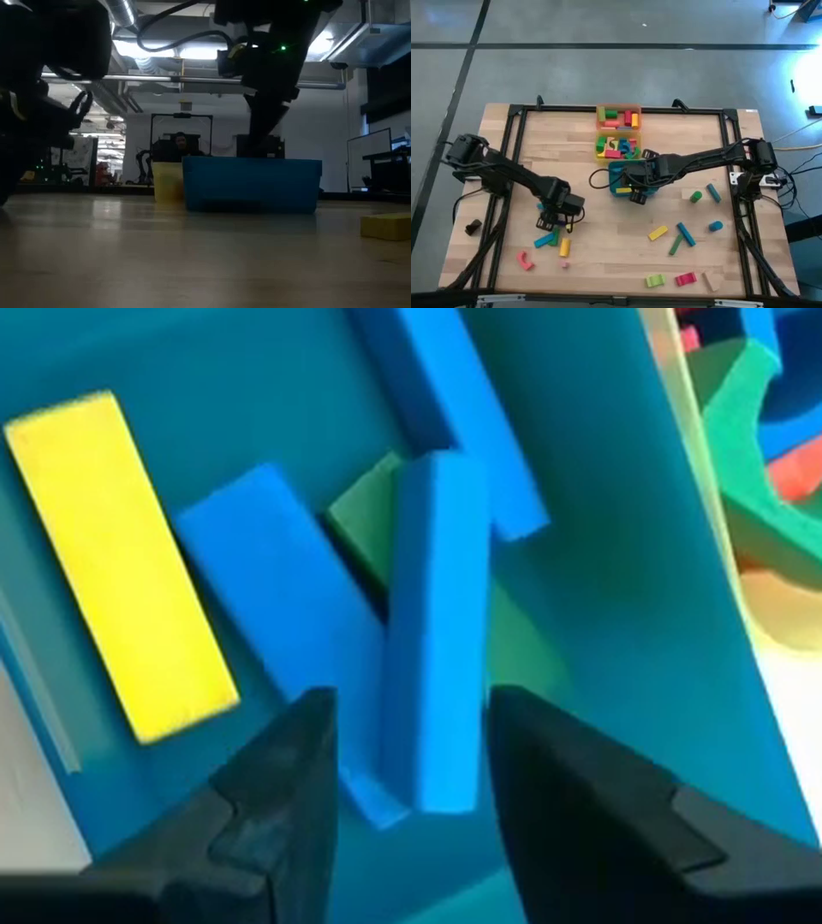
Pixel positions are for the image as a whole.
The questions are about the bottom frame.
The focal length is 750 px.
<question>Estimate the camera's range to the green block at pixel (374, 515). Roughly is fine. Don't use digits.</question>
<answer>eighteen centimetres</answer>
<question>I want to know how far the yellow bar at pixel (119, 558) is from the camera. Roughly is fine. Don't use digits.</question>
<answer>sixteen centimetres</answer>
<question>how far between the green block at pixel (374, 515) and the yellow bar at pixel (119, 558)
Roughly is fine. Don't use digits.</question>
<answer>six centimetres</answer>
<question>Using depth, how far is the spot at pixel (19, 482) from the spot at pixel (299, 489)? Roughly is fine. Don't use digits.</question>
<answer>seven centimetres</answer>
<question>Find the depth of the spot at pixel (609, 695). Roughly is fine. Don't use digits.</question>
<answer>nineteen centimetres</answer>
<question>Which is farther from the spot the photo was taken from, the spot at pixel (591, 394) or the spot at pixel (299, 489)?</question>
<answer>the spot at pixel (299, 489)</answer>
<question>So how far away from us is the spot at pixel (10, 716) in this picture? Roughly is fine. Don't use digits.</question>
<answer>seventeen centimetres</answer>
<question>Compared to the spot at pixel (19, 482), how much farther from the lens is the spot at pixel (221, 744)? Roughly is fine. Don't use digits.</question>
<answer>three centimetres</answer>
